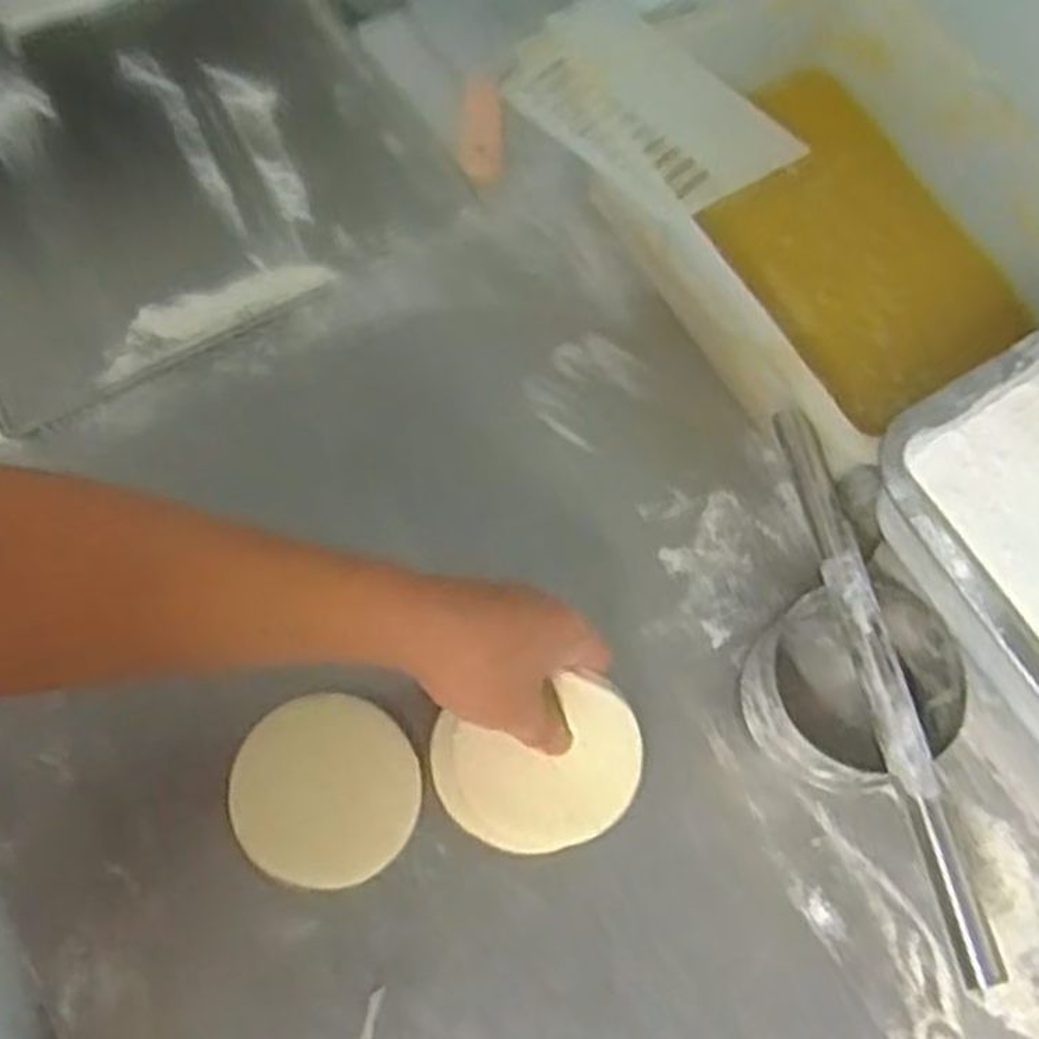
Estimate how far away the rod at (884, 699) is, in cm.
56.5
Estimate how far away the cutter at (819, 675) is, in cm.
60.6
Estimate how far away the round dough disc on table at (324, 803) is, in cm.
58.5
